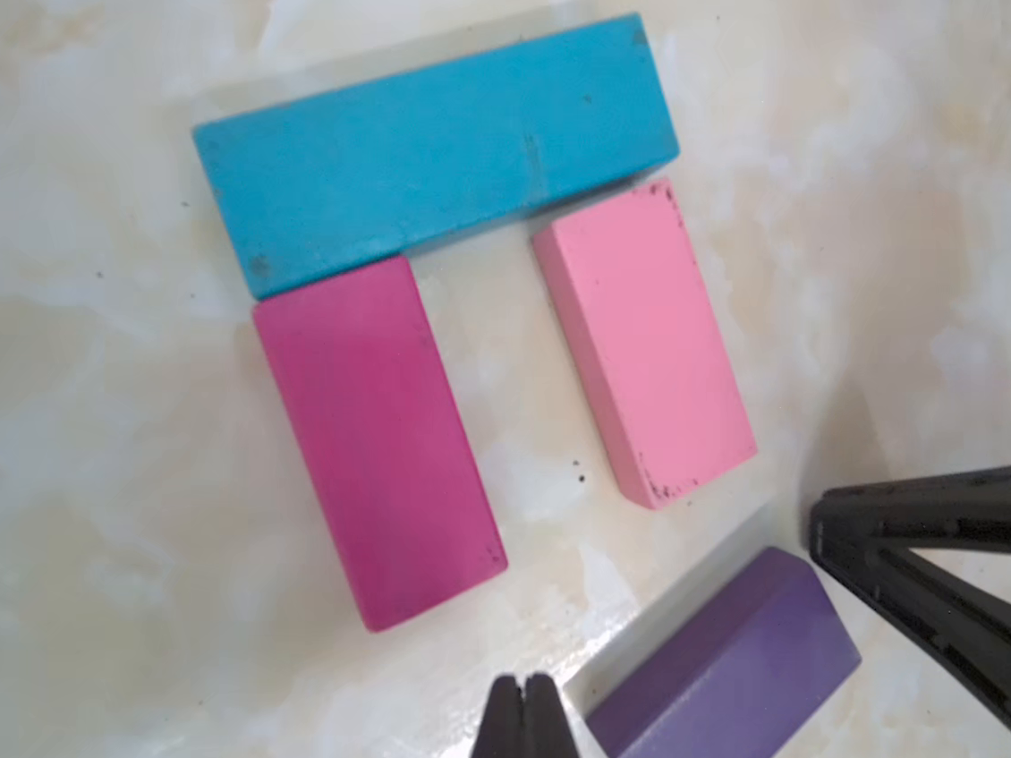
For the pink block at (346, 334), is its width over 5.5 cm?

No.

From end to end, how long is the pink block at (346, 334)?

The estimate for the length of the pink block at (346, 334) is 6.0 cm.

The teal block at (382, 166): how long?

The estimated length of the teal block at (382, 166) is 8.8 cm.

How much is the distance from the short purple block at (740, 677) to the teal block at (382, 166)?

The vector from the short purple block at (740, 677) to the teal block at (382, 166) has a length of 12.6 cm.

